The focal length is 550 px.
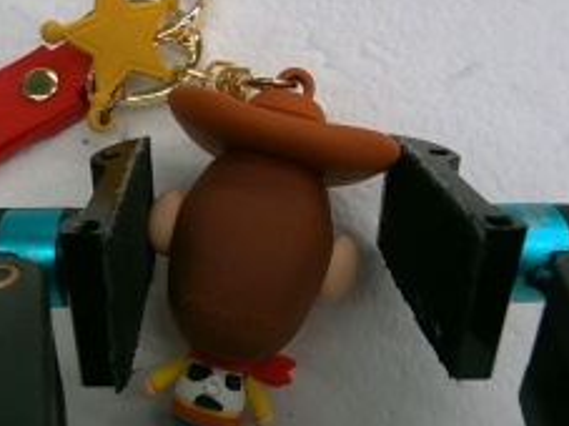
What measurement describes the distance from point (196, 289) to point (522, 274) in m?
0.046

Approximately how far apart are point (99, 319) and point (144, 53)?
0.062m

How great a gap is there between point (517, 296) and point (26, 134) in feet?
0.307

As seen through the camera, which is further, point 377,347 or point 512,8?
point 512,8

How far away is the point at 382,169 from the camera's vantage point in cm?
8.9

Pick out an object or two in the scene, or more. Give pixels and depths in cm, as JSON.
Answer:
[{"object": "yellow star charm", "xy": [121, 36], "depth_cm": 10.8}]

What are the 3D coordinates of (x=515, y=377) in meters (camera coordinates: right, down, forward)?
(0.042, 0.030, 0.106)

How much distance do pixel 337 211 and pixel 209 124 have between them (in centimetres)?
4.1

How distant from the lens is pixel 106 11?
10.5cm

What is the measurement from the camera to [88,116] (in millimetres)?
108

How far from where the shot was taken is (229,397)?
0.277 feet

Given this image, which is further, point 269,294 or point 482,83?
point 482,83

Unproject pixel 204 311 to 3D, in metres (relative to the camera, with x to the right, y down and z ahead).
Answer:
(-0.012, 0.014, 0.079)

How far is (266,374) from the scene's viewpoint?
3.78 inches

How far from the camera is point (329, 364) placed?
104mm

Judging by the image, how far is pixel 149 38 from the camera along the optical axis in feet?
0.363

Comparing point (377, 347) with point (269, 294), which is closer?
point (269, 294)

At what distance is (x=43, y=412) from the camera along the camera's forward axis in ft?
0.154
